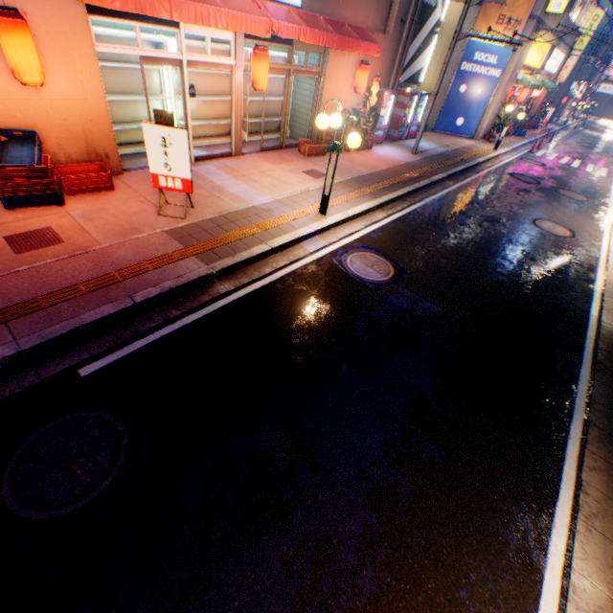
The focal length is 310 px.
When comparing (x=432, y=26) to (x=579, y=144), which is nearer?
(x=432, y=26)

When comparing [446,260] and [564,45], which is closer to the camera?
[446,260]

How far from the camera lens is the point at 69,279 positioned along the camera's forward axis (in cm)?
469

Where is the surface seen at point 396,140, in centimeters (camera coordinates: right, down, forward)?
(445, -826, 1524)

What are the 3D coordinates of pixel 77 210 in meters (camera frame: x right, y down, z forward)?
(-4.61, -1.93, 6.16)

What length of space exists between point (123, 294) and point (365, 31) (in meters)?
12.2

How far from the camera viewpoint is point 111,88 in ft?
26.5

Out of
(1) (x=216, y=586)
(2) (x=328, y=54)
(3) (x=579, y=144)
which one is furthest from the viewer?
(3) (x=579, y=144)

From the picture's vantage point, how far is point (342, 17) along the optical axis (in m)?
10.4

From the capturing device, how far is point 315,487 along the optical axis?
3.28 metres

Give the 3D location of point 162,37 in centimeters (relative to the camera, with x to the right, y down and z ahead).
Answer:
(-387, -722, 823)

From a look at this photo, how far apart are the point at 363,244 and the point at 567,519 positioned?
19.0 feet

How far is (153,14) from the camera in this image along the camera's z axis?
5.71 meters

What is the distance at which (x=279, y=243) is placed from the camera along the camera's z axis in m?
6.43

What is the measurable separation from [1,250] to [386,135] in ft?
51.1

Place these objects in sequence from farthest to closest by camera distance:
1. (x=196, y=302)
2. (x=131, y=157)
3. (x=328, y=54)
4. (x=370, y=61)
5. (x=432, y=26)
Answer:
(x=432, y=26)
(x=370, y=61)
(x=328, y=54)
(x=131, y=157)
(x=196, y=302)

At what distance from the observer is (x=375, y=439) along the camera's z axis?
3.79m

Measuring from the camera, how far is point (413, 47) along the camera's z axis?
44.0ft

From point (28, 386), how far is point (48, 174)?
432cm

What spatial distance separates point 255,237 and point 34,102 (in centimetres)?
481

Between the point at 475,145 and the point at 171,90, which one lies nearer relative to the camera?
the point at 171,90

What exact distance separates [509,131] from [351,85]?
17716 millimetres

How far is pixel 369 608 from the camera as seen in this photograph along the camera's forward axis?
2.64 m
